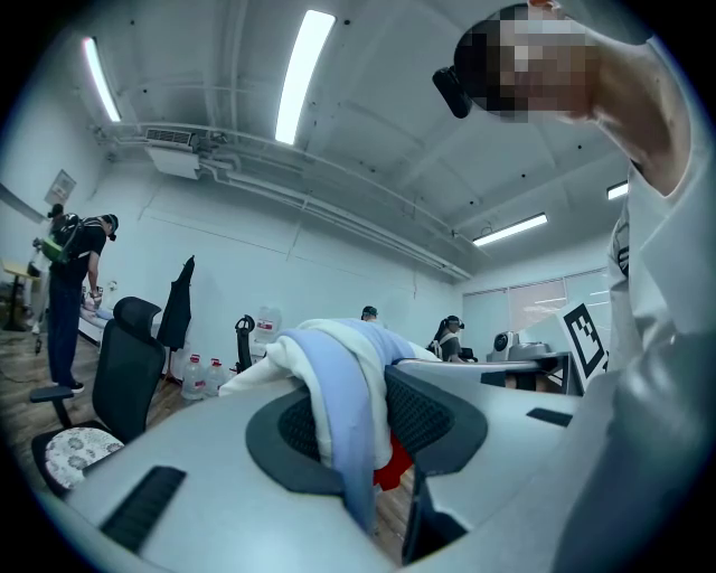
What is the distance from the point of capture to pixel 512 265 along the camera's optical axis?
8.566ft

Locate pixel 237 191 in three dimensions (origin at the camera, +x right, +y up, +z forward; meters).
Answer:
(-1.855, 1.412, 2.079)

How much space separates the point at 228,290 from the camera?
186.2 centimetres

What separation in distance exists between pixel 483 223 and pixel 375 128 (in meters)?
2.657

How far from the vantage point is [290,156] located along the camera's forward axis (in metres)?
2.026

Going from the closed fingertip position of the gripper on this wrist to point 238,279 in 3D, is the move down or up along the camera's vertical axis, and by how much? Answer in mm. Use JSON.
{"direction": "up", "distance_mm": 114}

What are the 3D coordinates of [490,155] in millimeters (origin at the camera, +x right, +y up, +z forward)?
(1841, 1805, 1653)

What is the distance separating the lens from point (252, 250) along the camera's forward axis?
208.6 cm

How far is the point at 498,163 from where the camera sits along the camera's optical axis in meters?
1.725

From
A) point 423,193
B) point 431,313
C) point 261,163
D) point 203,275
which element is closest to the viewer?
point 203,275

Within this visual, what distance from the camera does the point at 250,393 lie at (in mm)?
73

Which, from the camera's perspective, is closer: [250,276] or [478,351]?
[250,276]

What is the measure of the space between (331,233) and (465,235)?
2886 millimetres

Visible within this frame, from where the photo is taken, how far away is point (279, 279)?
86.28 inches

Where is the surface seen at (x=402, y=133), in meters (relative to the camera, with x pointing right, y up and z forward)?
(0.575, 1.995, 1.769)

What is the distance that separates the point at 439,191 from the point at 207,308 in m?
3.930

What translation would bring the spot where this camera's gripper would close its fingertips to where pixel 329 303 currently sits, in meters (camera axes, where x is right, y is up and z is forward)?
(-0.440, -0.242, 2.346)

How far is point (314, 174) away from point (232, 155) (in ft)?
3.764

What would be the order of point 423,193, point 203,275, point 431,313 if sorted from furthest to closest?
point 431,313
point 423,193
point 203,275

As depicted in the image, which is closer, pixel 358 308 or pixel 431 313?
pixel 358 308

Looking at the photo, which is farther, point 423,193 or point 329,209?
point 423,193

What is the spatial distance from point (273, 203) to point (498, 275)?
170.52 inches

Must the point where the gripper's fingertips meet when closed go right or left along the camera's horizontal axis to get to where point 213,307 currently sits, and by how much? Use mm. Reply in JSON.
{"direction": "left", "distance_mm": 1834}

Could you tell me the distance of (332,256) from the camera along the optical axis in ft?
8.599

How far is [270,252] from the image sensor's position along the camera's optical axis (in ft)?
7.203

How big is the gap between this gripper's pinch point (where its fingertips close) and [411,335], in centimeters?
320.3

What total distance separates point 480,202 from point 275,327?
12.508ft
